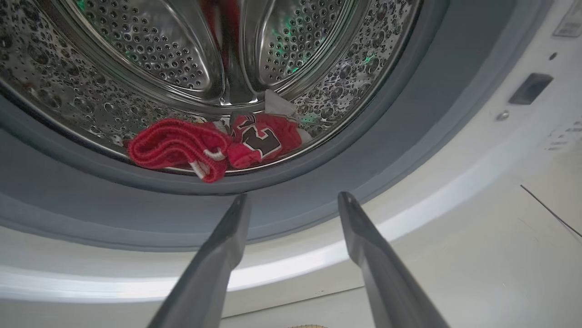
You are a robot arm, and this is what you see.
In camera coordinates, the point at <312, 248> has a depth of 0.225 m.
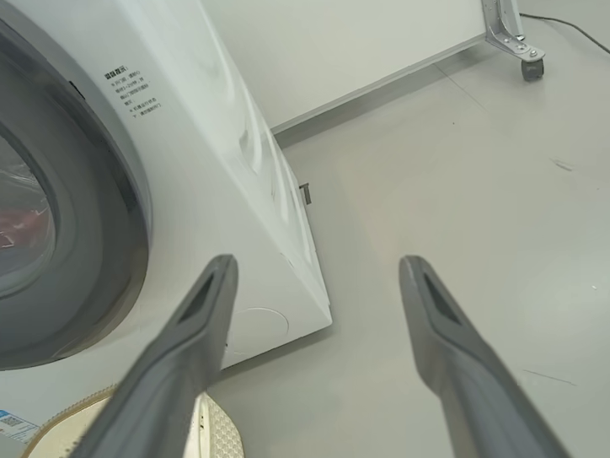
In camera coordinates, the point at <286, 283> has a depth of 0.518 m.
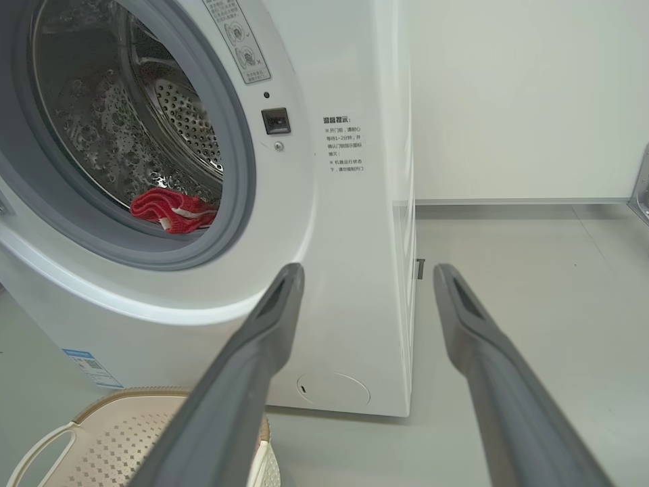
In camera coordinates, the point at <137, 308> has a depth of 0.450 m.
